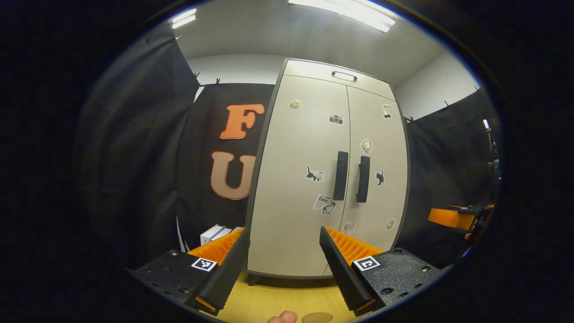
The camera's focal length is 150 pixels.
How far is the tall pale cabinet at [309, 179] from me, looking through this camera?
37.0 cm
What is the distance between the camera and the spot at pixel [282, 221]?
34.9 cm
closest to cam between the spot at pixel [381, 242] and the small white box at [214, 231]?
The spot at pixel [381, 242]
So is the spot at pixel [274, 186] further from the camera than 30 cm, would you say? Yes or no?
Yes
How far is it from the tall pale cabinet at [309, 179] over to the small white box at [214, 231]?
42.3 cm
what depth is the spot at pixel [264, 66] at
115.9 cm
